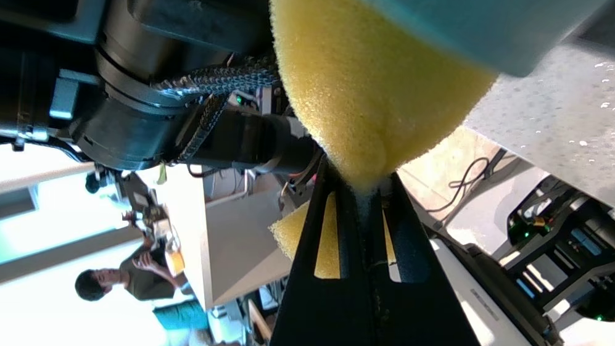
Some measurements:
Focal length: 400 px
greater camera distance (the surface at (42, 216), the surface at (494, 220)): surface at (42, 216)
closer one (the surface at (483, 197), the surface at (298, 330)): surface at (298, 330)
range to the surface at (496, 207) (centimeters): 106
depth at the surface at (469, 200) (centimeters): 112
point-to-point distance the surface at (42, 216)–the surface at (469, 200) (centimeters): 481
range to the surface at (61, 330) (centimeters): 389
